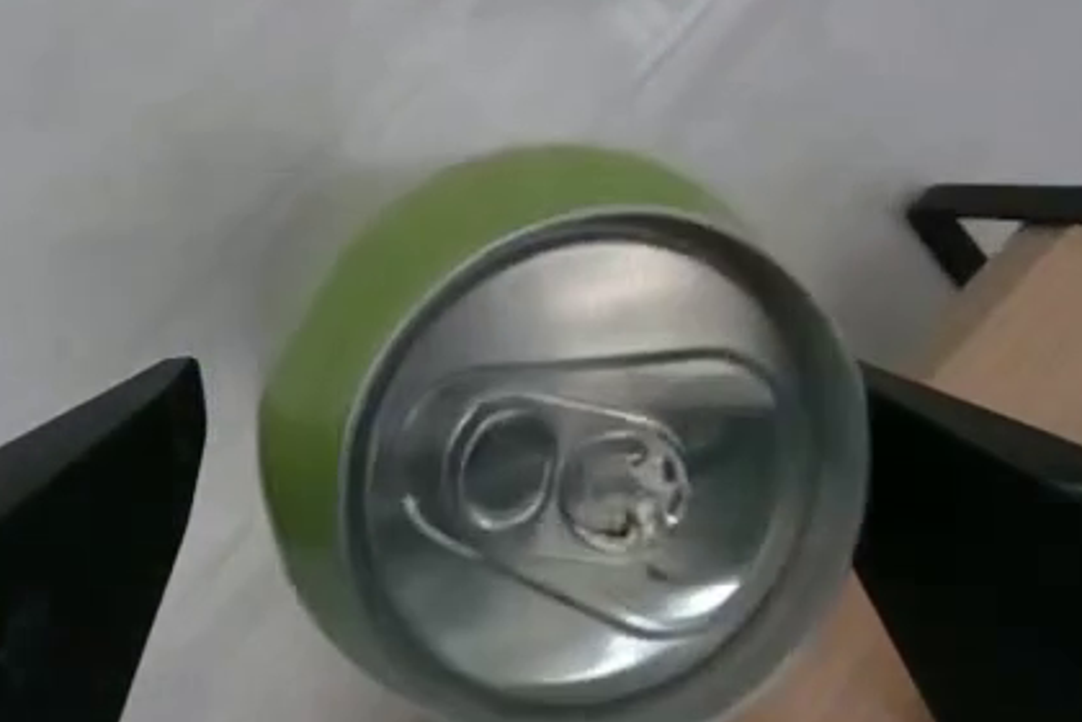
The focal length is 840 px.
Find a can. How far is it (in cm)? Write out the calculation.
Location: (565, 408)
Endpoints: (261, 442), (863, 433)
Apparent size = √((863 - 261)² + (442 - 433)²) = 602 px
Physical size ≈ 6.5 cm
Distance = focal length × physical size / apparent size = 840 × 6.5 / 602 = 9.1 cm
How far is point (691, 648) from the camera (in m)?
0.091
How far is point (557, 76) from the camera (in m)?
0.203
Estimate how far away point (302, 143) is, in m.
0.192
